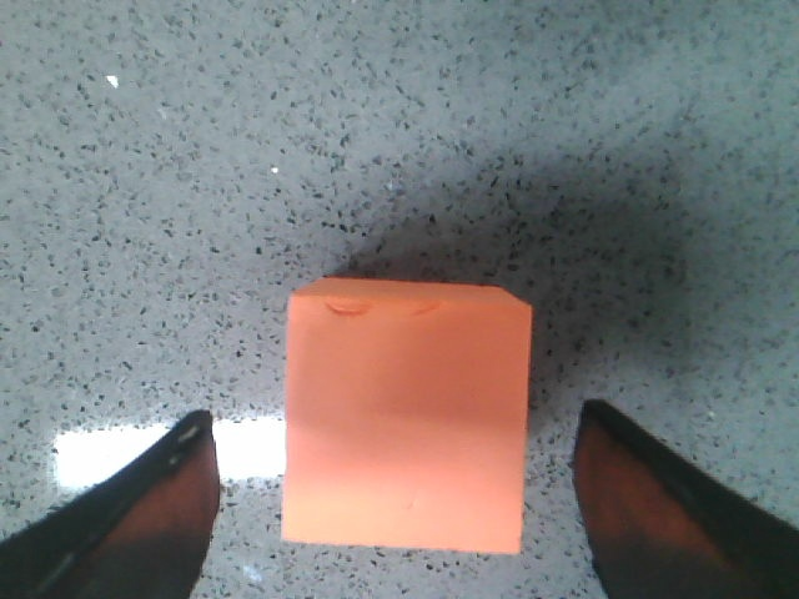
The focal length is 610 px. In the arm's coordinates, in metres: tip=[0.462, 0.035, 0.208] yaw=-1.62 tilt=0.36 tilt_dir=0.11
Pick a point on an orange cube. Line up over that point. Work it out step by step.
Orange cube: at (406, 377)
Where the gripper would land: (418, 413)
Gap right in the image ≈ -0.003 m
Gap up in the image ≈ 0.009 m
Image right, in the arm's axes = (cos(yaw), sin(yaw)) = (cos(-1.62), sin(-1.62)) = (-0.049, -0.999)
Image up, in the arm's axes = (-sin(yaw), cos(yaw)) = (0.999, -0.049)
Move = gap right · image right + gap up · image up = -0.003 · (-0.049, -0.999) + 0.009 · (0.999, -0.049) = (0.009, 0.003) m
Goal = tip + move = (0.462, 0.035) + (0.009, 0.003) = (0.471, 0.038) m
Distance to move = √(0.009² + 0.003²) = 0.009 m
Already lined up (within 0.02 m)? 0.009 < 0.02, so yes
